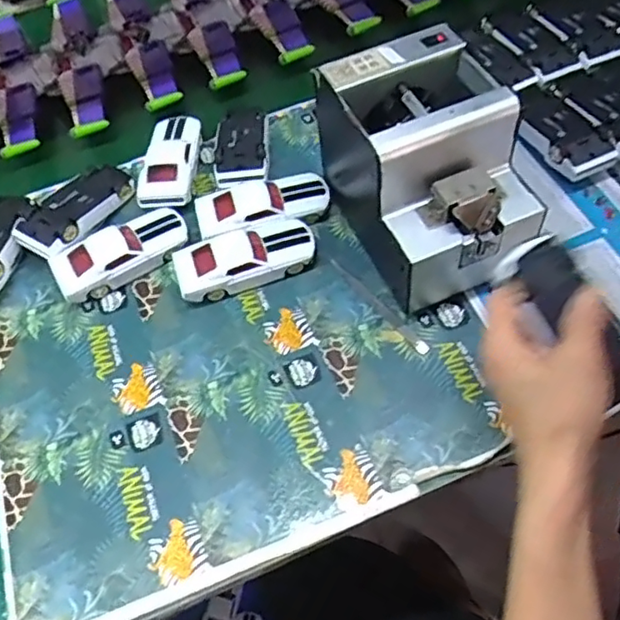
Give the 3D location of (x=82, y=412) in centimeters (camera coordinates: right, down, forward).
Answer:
(-19.5, 8.7, 52.4)

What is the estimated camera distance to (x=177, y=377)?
1.755 ft

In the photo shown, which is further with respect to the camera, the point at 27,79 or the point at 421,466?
the point at 27,79

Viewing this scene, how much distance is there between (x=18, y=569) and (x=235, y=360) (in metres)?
0.228

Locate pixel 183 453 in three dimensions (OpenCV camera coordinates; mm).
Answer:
(-103, 117, 498)

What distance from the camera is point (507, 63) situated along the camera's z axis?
650 mm

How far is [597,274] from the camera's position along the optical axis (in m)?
0.538

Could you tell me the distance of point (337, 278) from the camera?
0.572 meters

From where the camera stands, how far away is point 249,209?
1.914 ft

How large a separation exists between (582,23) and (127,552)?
673mm

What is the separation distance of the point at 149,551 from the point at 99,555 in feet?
0.126

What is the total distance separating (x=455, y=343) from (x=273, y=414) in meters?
0.166

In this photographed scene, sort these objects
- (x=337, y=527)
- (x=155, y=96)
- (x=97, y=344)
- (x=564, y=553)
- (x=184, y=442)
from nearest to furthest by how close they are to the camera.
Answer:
(x=564, y=553), (x=337, y=527), (x=184, y=442), (x=97, y=344), (x=155, y=96)

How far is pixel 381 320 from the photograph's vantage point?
544 mm

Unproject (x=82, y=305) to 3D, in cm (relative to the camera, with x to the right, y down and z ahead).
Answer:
(-21.6, -0.4, 58.2)

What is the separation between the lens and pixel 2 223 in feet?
1.997

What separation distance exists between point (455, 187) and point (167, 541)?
347mm

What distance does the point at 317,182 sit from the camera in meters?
0.612

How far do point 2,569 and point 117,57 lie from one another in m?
0.592

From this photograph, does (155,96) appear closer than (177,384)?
No

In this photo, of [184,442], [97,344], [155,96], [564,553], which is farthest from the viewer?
[155,96]

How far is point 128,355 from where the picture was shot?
0.552m
